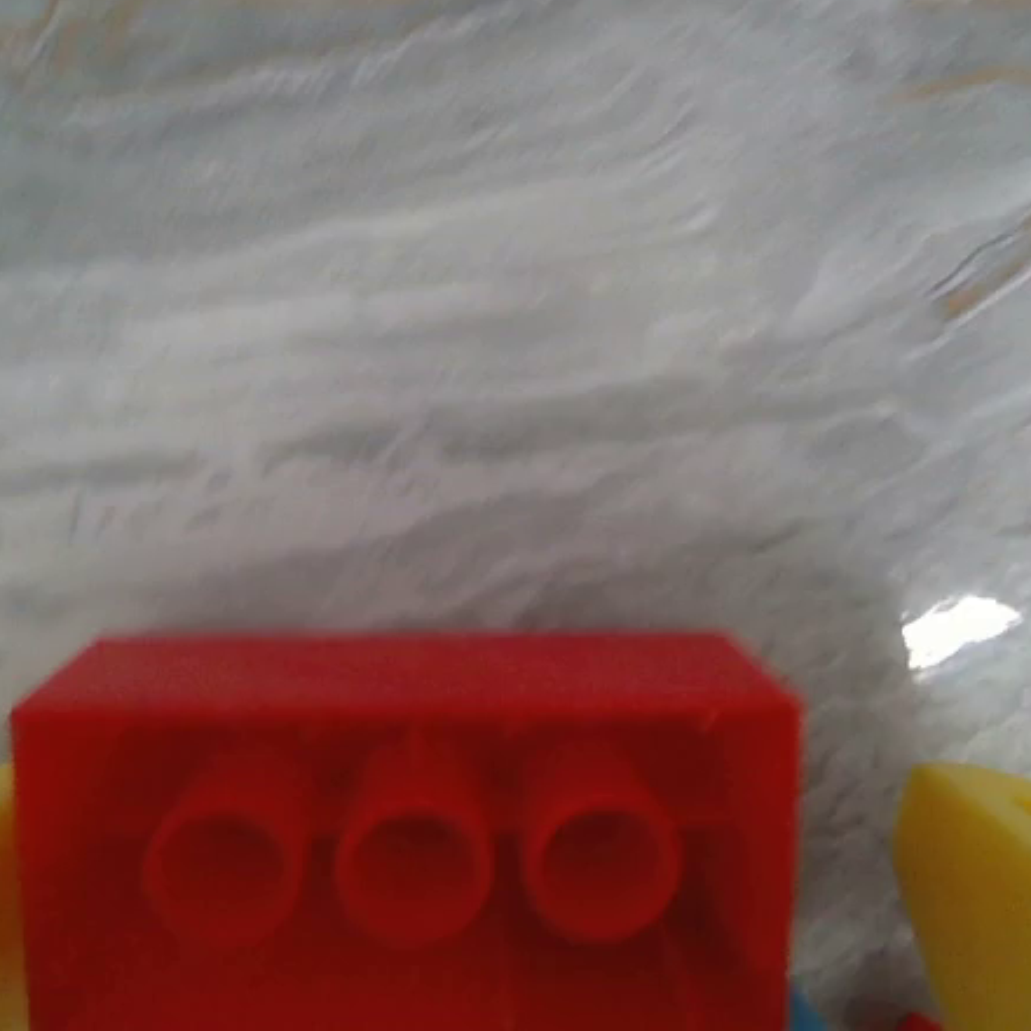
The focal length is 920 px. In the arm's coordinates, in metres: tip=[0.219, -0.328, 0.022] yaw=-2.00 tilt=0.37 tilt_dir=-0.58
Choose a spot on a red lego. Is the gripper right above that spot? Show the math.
Red lego: at (406, 844)
Where the gripper would land: (486, 815)
Error right in the picture ≈ -0.007 m
Error up in the picture ≈ 0.004 m
Picture right, in the arm's axes = (cos(yaw), sin(yaw)) = (cos(-2.00), sin(-2.00)) = (-0.416, -0.909)
Picture up, in the arm's axes = (-sin(yaw), cos(yaw)) = (0.909, -0.416)
Move = error right × picture right + error up × picture up = -0.007 × (-0.416, -0.909) + 0.004 × (0.909, -0.416) = (0.007, 0.005) m
Goal = tip + move = (0.219, -0.328) + (0.007, 0.005) = (0.226, -0.323) m
Length of the move = √(0.007² + 0.005²) = 0.009 m
Lined up (within 0.02 m)? 0.009 < 0.02, so yes
